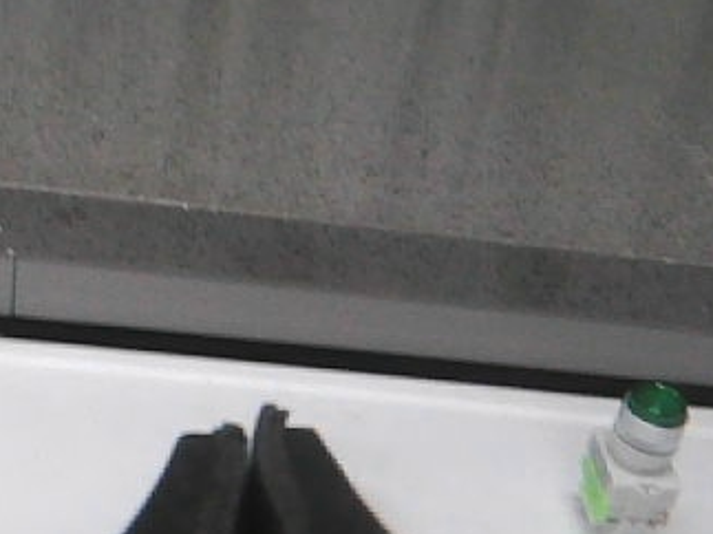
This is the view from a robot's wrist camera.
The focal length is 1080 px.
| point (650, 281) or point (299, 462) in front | point (299, 462) |
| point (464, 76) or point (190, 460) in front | point (190, 460) |
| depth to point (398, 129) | 621 millimetres |
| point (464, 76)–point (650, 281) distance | 216 millimetres |
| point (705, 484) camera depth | 558 millimetres |
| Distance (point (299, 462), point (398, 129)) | 521 millimetres |
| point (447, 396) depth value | 579 millimetres |
